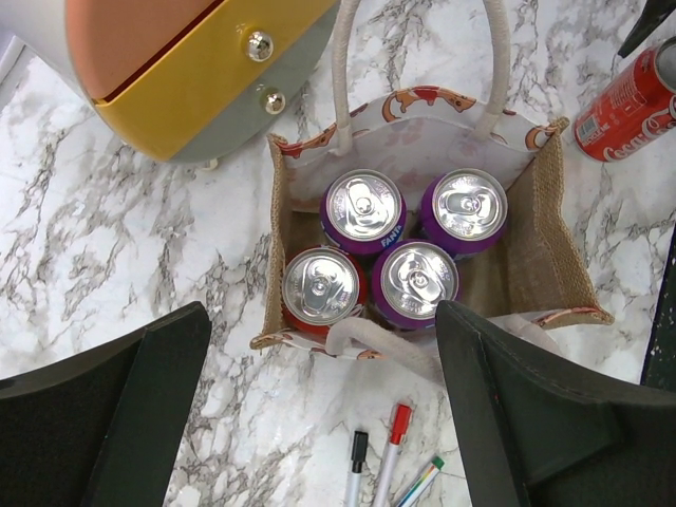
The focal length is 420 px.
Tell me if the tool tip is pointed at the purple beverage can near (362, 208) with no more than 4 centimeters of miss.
No
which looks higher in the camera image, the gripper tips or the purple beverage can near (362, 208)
The purple beverage can near (362, 208)
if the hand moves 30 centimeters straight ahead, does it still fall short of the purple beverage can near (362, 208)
No
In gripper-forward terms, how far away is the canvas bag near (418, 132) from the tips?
~20.2 centimeters
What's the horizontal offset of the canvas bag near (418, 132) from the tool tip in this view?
Right by 6.9 centimeters
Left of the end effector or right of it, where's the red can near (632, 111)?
Right
